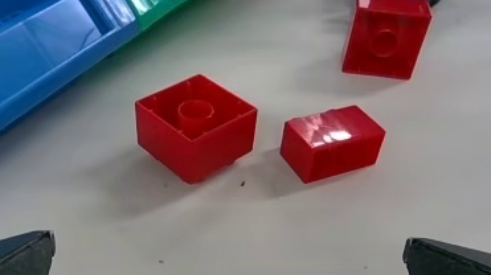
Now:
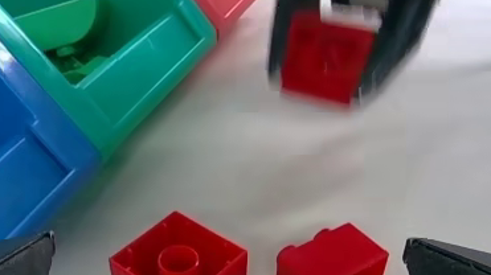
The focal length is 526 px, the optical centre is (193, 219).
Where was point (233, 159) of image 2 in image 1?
[262, 53]
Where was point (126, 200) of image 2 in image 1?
[158, 75]
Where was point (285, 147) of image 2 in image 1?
[312, 48]
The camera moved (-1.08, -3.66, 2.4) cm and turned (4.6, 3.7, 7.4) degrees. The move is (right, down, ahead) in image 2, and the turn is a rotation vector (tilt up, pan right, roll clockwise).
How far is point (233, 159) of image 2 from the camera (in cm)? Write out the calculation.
Same point in image 1: (262, 53)
Lens distortion: small
With the camera's turn undone = (262, 53) rotated by (-4.6, -3.7, -7.4) degrees = (208, 94)
Disparity in y = 94 − 159 = -65 px
Pixels from centre = 94 − 219 = -125 px
Depth = (focal length × move down − pixels from centre × move ahead) ÷ disparity = (526 × (-3.66) − (-125) × 2.4) ÷ (-65) = (-1925.16 − (-300)) ÷ (-65) = -1625.16 ÷ (-65) = 25.0 cm
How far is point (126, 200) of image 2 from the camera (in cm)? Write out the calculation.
Same point in image 1: (158, 75)
Lens distortion: small
With the camera's turn undone = (158, 75) rotated by (-4.6, -3.7, -7.4) degrees = (109, 126)
Disparity in y = 126 − 200 = -74 px
Pixels from centre = 126 − 219 = -93 px
Depth = (focal length × move down − pixels from centre × move ahead) ÷ disparity = (526 × (-3.66) − (-93) × 2.4) ÷ (-74) = (-1925.16 − (-223.2)) ÷ (-74) = -1701.96 ÷ (-74) = 23.0 cm
